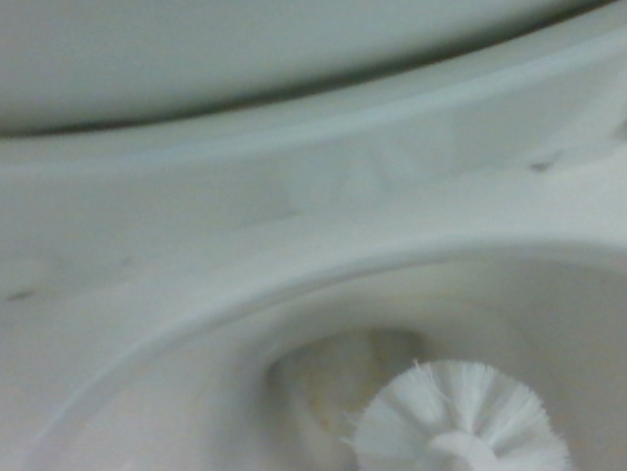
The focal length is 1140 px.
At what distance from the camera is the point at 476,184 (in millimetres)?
327

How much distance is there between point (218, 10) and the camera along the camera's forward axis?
0.627 feet

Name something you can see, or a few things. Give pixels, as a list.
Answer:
- bristles (516,439)

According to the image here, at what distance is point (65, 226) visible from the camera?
243 millimetres

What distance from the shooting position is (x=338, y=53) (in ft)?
0.703

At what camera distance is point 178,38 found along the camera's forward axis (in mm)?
196

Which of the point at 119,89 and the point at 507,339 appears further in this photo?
the point at 507,339

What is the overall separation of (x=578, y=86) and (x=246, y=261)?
118mm

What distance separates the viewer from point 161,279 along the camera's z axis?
32.3cm

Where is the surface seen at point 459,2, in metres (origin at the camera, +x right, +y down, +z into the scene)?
(0.027, -0.043, 0.209)

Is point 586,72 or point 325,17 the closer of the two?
point 325,17

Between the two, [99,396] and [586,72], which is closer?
[586,72]

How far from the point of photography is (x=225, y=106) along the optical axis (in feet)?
0.731

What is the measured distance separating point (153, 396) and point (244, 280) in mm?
105

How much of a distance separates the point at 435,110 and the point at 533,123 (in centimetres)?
3.7

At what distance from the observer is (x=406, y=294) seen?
20.39 inches

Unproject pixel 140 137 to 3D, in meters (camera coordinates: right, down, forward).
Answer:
(-0.033, -0.019, 0.218)

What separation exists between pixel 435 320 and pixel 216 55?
359mm
